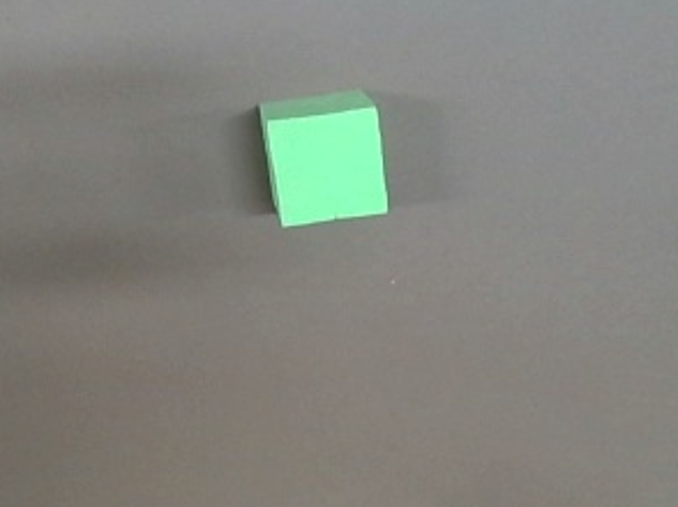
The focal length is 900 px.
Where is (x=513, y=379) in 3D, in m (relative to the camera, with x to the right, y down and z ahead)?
(0.111, 0.081, 0.603)

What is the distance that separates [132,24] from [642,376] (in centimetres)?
39.5

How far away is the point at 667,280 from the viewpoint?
1.936 feet

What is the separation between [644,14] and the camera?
1.740 ft

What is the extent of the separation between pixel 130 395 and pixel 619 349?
1.044 feet

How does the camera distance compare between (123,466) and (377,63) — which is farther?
(123,466)

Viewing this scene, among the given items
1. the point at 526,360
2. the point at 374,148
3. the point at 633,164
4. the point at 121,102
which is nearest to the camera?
the point at 374,148

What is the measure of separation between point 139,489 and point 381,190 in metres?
0.28

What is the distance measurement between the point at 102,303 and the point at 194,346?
66mm

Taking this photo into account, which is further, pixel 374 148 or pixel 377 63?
pixel 377 63

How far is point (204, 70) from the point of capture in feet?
1.68

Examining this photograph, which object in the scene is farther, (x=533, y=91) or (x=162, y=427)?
(x=162, y=427)

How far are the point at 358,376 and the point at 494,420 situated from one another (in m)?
0.10

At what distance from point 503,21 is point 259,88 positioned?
0.15 metres

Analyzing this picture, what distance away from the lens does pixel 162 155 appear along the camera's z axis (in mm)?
527

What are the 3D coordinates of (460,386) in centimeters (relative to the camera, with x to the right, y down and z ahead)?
(7.7, 8.6, 60.1)

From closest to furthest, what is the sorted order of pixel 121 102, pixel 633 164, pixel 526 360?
pixel 121 102 < pixel 633 164 < pixel 526 360

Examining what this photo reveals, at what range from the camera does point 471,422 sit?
0.61 metres

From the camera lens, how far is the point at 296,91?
52.3cm

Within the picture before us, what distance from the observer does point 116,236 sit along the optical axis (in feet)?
1.77

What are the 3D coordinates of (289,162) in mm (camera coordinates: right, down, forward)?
(-27, -49, 479)

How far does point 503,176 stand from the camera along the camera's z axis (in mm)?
555

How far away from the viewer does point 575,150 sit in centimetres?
55.4
